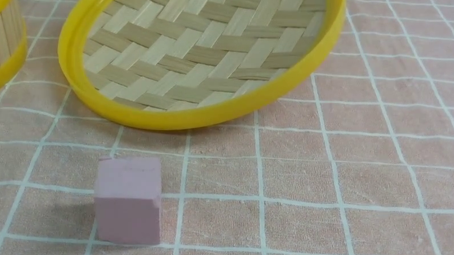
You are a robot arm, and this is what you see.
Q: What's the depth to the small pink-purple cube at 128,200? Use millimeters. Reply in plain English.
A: From where the picture was taken, the small pink-purple cube at 128,200 is about 262 millimeters away.
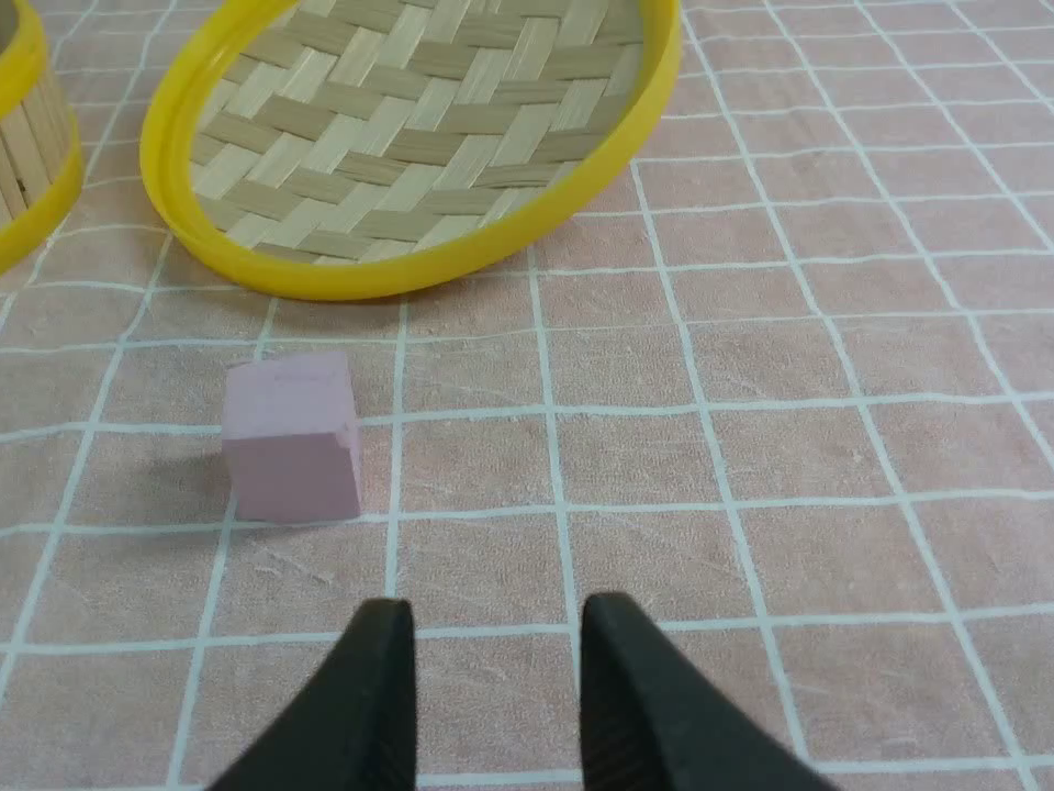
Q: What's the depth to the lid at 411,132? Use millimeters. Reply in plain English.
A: From where the picture was taken, the lid at 411,132 is about 412 millimeters away.
